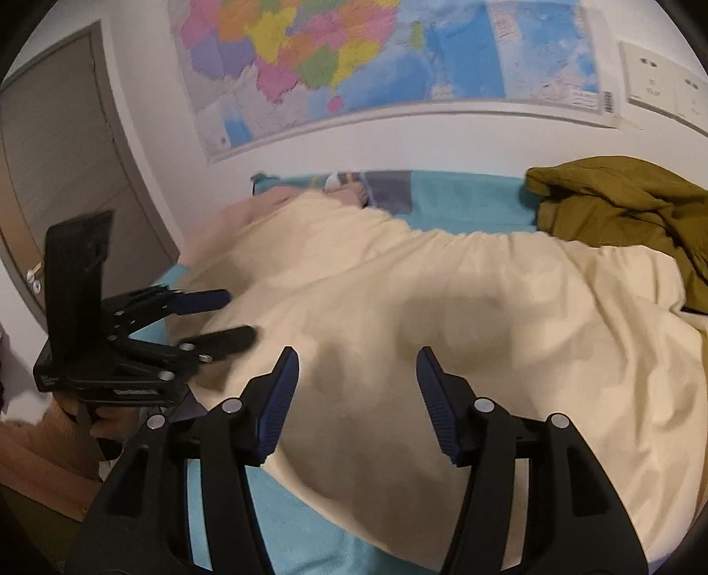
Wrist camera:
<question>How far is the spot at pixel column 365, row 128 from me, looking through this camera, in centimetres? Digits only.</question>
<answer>39.5</answer>
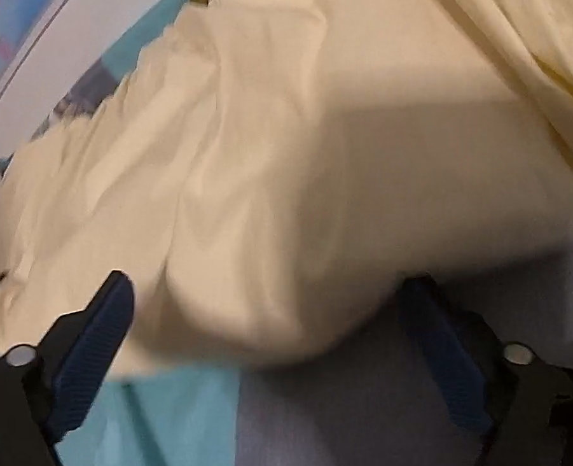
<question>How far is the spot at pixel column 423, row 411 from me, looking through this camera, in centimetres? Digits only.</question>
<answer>11.2</answer>
